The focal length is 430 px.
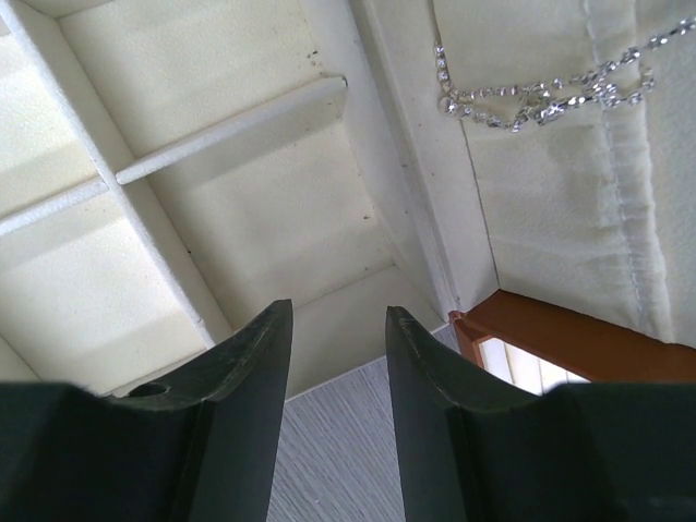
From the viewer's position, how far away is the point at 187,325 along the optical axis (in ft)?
0.623

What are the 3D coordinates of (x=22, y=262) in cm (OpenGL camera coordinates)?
(-12.5, 0.0, -16.3)

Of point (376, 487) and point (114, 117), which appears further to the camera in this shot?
point (376, 487)

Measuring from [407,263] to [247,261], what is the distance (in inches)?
2.63

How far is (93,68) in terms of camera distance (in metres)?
0.143

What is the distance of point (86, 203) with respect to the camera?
0.158 metres

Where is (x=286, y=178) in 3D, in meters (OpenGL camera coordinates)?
(-0.025, 0.033, -0.171)

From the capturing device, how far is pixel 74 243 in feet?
0.539

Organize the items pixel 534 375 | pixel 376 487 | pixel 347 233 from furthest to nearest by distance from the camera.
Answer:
pixel 376 487 > pixel 534 375 > pixel 347 233

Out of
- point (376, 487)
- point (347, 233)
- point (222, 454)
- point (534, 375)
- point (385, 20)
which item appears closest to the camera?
point (222, 454)

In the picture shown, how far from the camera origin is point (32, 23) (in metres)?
0.119

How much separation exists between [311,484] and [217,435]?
0.211m

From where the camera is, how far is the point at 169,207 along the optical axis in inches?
6.51

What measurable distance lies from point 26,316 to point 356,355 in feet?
0.440

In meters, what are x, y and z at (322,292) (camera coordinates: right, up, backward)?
(-0.012, -0.014, -0.194)

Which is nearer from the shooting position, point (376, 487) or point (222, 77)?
point (222, 77)

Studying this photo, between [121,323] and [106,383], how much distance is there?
1.30 inches

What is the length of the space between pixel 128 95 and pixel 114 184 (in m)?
0.039

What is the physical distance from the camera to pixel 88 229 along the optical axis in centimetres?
16.3

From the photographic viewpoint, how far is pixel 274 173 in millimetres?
169

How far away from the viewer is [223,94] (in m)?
0.159

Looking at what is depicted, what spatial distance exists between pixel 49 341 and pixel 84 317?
0.060 feet

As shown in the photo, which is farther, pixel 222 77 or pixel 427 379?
pixel 222 77
